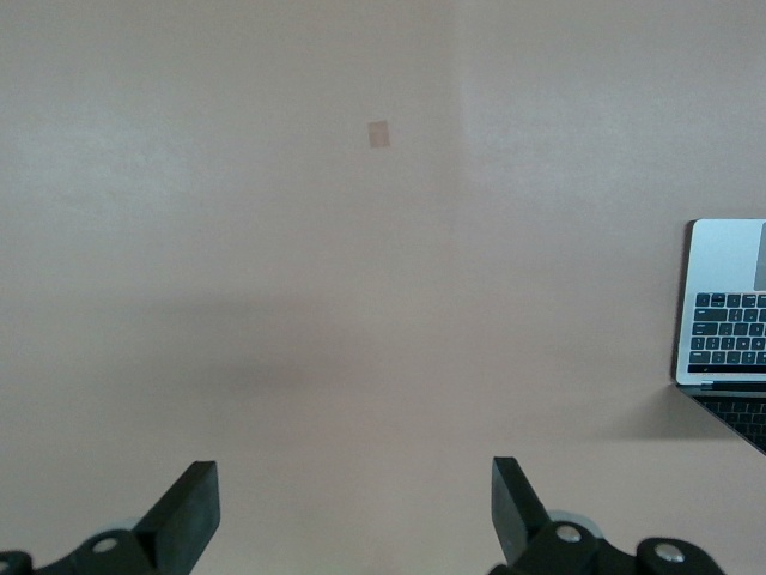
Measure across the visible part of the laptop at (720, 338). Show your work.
Physical span ≈ 23.4 cm
Edges: (720, 219), (720, 417)
Apparent span = 417 − 219 = 198 px
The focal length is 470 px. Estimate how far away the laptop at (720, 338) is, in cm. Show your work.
Depth = focal length × physical span ÷ apparent span = 470 × 23.4 ÷ 198 = 55.5 cm
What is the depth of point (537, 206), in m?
0.564
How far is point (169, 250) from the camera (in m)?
0.583
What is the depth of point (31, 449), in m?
0.633
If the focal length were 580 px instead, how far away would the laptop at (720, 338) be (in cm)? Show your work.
Depth = focal length × physical span ÷ apparent span = 580 × 23.4 ÷ 198 = 68.5 cm
